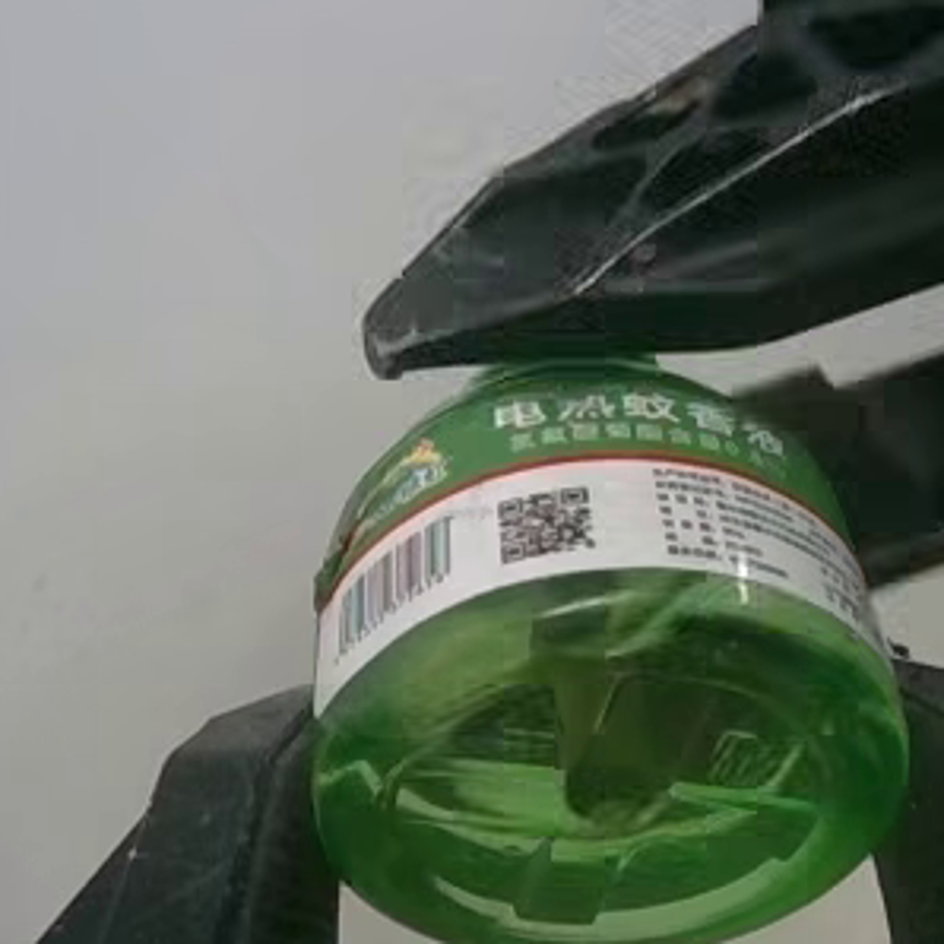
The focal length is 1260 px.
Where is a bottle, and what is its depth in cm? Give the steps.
Position in the image: (612, 742)
Edges: (318, 660), (885, 660)
Size in pixels = 885 - 318 = 567 px
Real size ≈ 3.7 cm
Distance = focal length × real size / size in pixels = 1260 × 3.7 / 567 = 8.2 cm
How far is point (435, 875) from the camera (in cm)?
8.9
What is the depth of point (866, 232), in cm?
8.8
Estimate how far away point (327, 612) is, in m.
0.091
